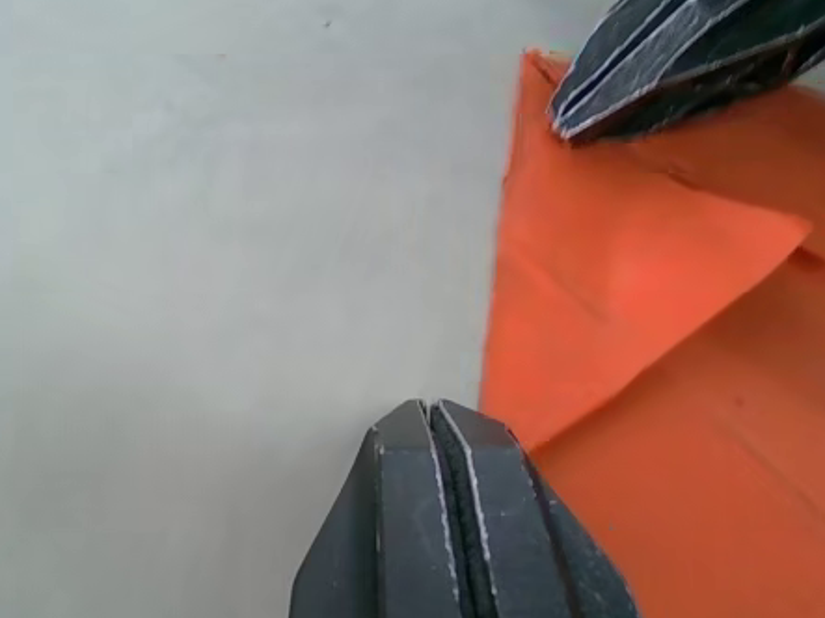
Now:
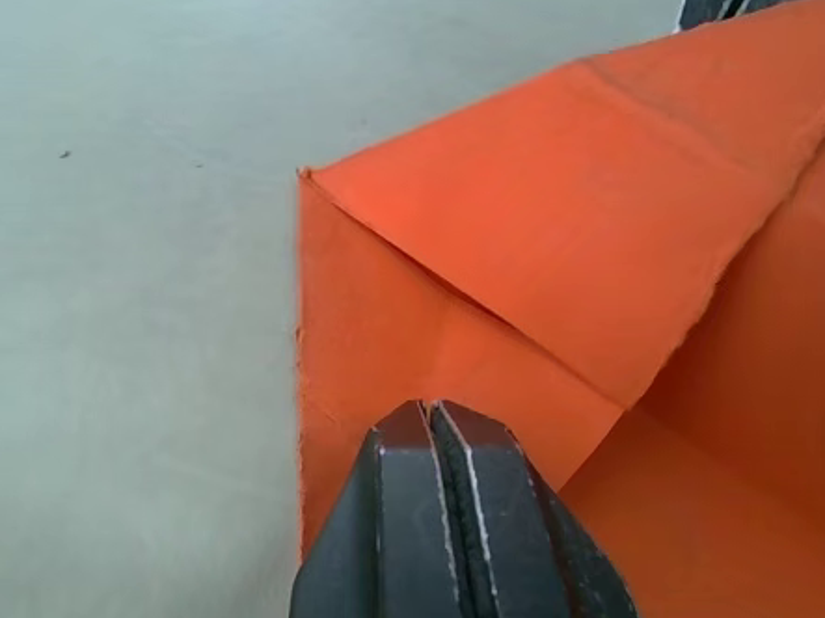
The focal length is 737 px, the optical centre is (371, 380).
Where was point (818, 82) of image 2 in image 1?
out of view
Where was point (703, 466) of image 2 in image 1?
out of view
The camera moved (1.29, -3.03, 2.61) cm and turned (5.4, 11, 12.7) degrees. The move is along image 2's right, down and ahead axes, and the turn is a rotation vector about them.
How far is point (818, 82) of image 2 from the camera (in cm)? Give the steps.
In image 1: out of view, so can't triangulate
Depth by eye ≈ 9.8 cm
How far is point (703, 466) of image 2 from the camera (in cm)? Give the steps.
In image 1: out of view, so can't triangulate
Depth by eye ≈ 10.9 cm
